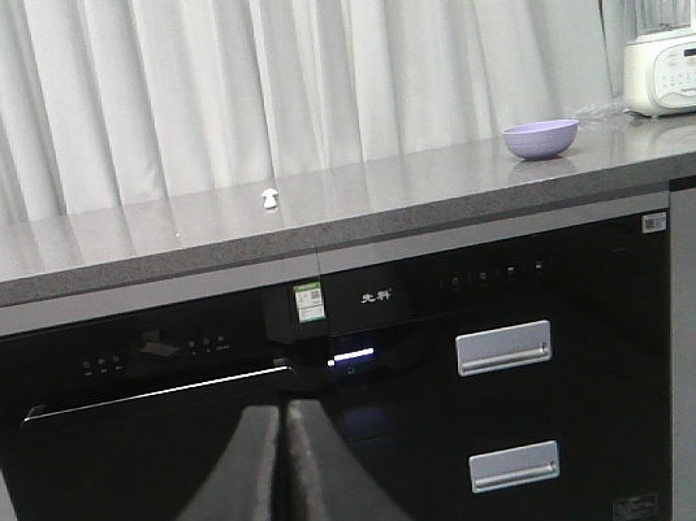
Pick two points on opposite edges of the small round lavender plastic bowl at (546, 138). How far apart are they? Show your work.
Actual size ≈ 12.8 cm
Edges: (506, 146), (575, 134)
Size in pixels = √((575 - 506)² + (146 - 134)²) = 70 px
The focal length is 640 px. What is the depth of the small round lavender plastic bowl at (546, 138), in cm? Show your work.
Depth = focal length × actual size / size in pixels = 640 × 12.8 / 70 = 117.0 cm
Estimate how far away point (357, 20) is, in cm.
153.0
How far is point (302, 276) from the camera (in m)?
1.03
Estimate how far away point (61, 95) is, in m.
1.55
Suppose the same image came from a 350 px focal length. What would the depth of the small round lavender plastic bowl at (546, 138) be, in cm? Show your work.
Depth = focal length × actual size / size in pixels = 350 × 12.8 / 70 = 64.0 cm
